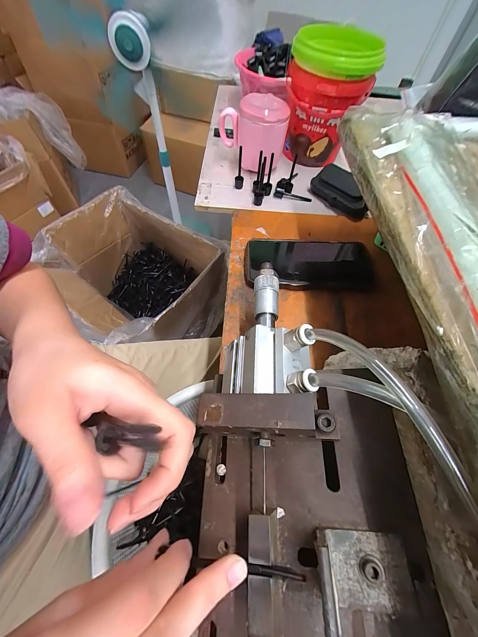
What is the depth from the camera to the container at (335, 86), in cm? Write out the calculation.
Edge pixels: (339, 23), (320, 167)
True size across the view ~ 24.8 cm
Size in pixels = sqrt((339 - 320)**2 + (167 - 23)**2) = 145 px
Focal length ~ 250 px
Distance from the camera = focal length * true size / size in pixels = 250 * 24.8 / 145 = 42.8 cm
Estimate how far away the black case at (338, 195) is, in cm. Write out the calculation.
Edge pixels: (313, 177), (365, 216)
True size across the view ~ 10.3 cm
Size in pixels = sqrt((365 - 313)**2 + (216 - 177)**2) = 65 px
Distance from the camera = focal length * true size / size in pixels = 250 * 10.3 / 65 = 39.6 cm
